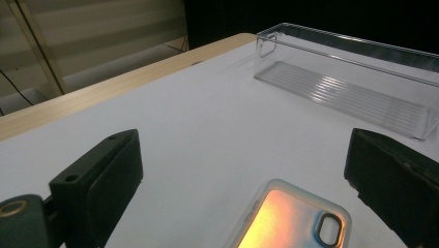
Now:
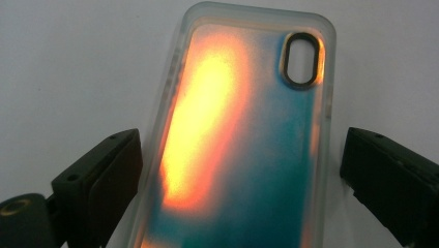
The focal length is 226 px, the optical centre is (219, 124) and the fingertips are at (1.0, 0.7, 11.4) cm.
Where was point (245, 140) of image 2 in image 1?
out of view
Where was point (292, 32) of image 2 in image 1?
[326, 211]
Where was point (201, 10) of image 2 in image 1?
[277, 182]
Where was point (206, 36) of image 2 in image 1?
[275, 196]
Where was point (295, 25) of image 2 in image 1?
[328, 208]
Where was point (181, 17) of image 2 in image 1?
[265, 182]
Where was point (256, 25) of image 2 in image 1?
[305, 200]
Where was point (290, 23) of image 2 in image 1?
[325, 206]
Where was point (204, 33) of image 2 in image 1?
[275, 194]
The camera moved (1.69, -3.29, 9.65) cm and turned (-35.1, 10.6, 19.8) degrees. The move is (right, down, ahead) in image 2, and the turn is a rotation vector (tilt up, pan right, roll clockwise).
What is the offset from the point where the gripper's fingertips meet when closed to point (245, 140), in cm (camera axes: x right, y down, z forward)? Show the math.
Match in image 1: out of view, so can't triangulate
Estimated depth ≈ 10.4 cm
Right of the camera = (x - centre x) × depth / focal length = (245 - 219) × 10.4 / 226 = 1.2 cm
Down from the camera = (y - centre y) × depth / focal length = (140 - 124) × 10.4 / 226 = 0.7 cm
From the fingertips = (right, down, depth) - fingertips = (1.2, 0.7, 10.4) - (1.0, 0.7, 11.4) = (0.2, 0.0, -1.0) cm
Between the fingers? yes
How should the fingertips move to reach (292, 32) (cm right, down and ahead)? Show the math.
Match in image 1: (326, 211)
Lens distortion: small, but the parallax is too slight for a reliable depth
Estimated depth ≈ 11.9 cm
Right of the camera = (x - centre x) × depth / focal length = (292 - 219) × 11.9 / 226 = 3.8 cm
Down from the camera = (y - centre y) × depth / focal length = (32 - 124) × 11.9 / 226 = -4.8 cm
From the fingertips = (right, down, depth) - fingertips = (3.8, -4.8, 11.9) - (1.0, 0.7, 11.4) = (2.8, -5.5, 0.5) cm
Between the fingers? no
